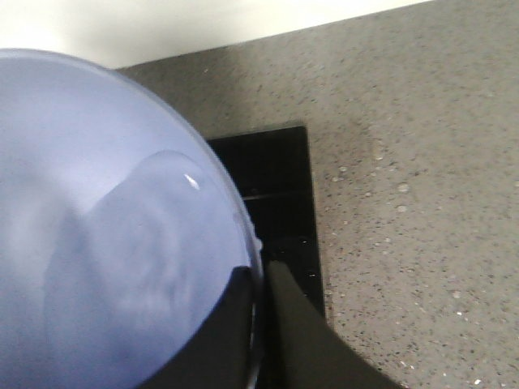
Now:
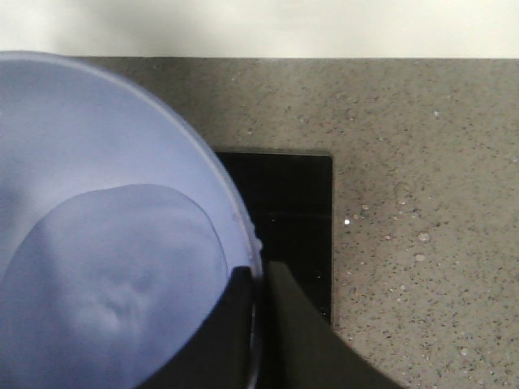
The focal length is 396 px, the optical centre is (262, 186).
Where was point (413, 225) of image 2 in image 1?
[392, 178]
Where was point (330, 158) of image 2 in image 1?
[303, 127]
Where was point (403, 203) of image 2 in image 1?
[380, 159]
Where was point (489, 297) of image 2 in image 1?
[477, 237]
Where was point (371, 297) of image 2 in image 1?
[358, 254]
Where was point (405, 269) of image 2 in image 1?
[388, 222]
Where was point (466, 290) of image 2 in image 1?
[452, 234]
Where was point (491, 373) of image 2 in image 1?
[487, 312]
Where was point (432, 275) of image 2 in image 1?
[416, 223]
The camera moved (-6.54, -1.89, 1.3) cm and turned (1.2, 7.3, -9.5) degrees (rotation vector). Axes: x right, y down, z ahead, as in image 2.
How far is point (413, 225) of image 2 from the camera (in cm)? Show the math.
Match in image 1: (392, 178)
Lens distortion: small
With the camera's turn undone = (392, 178) rotated by (-1.2, -7.3, 9.5) degrees = (337, 203)
Disparity in x = 337 - 413 = -76 px
Pixels from centre = 337 - 262 = 75 px
Depth = (focal length * move right - pixels from centre * move ahead) / disparity = (396 * (-6.54) - 75 * 1.3) / (-76) = (-2589.84 - 97.5) / (-76) = -2687.34 / (-76) = 35.4 cm
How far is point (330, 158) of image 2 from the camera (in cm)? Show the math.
Match in image 1: (303, 127)
Lens distortion: small
With the camera's turn undone = (303, 127) rotated by (-1.2, -7.3, 9.5) degrees = (261, 139)
Disparity in x = 261 - 330 = -69 px
Pixels from centre = 261 - 262 = -1 px
Depth = (focal length * move right - pixels from centre * move ahead) / disparity = (396 * (-6.54) - (-1) * 1.3) / (-69) = (-2589.84 - (-1.3)) / (-69) = -2588.54 / (-69) = 37.5 cm
